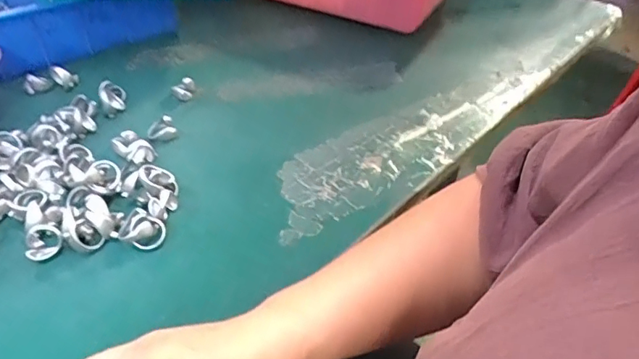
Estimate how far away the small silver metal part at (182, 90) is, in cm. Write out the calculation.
Edge pixels: (174, 96), (193, 80)
Real span ~ 2.6 cm
Span in the image = sqrt((193 - 174)**2 + (96 - 80)**2) = 25 px
Focal length ~ 500 px
Depth = focal length * real span / span in the image = 500 * 2.6 / 25 = 52.0 cm
